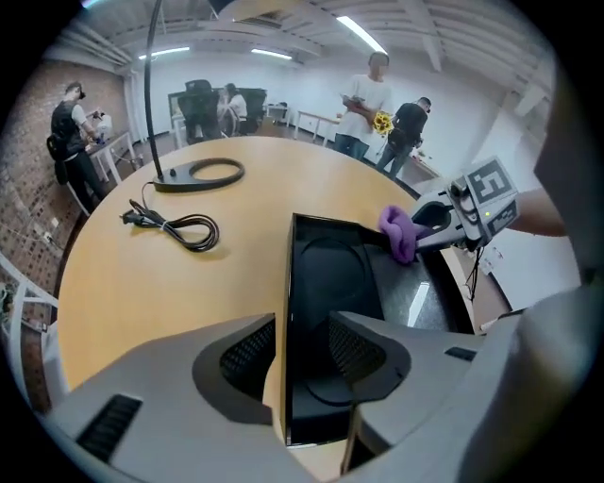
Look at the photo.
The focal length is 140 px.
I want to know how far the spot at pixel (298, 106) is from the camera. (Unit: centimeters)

The depth of the spot at pixel (298, 106) is 319.3 cm.

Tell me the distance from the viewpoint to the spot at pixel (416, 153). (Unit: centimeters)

The distance between the lens and the spot at pixel (416, 153) is 187.3 cm.

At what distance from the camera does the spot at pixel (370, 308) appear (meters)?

From the lens, the spot at pixel (370, 308) is about 0.147 m away.

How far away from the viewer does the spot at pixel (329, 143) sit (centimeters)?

Relative to the camera, the spot at pixel (329, 143) sits at a depth of 301.1 cm.

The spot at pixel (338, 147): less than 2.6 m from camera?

Yes

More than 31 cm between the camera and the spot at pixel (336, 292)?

No

